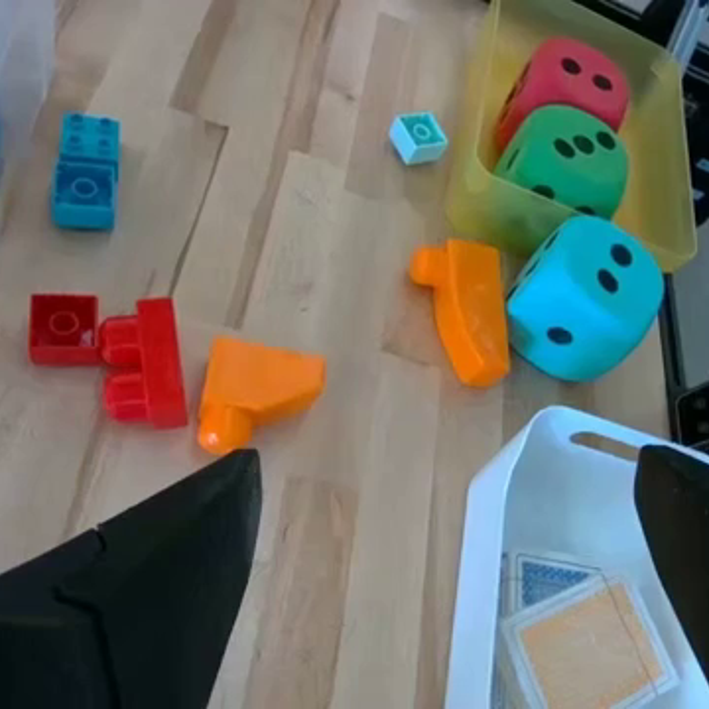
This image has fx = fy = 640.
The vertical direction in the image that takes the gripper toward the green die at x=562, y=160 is up.
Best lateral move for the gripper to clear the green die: left.
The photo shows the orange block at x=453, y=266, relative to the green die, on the left.
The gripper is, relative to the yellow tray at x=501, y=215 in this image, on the left.
